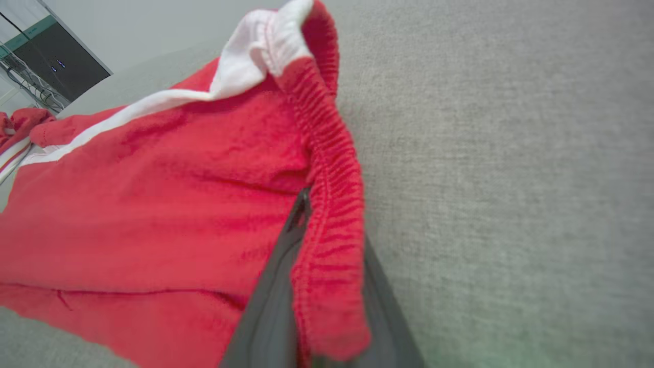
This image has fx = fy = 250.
less depth (the spot at (179, 250) vs the spot at (560, 219)): spot at (560, 219)
camera range to the spot at (397, 193) (centimeters): 9.5
distance from camera to the spot at (522, 126) (centimeters): 9.5
more remote of the spot at (246, 241) and the spot at (532, 290): spot at (246, 241)
the spot at (502, 165) depth from viewpoint (centimeters): 8.9
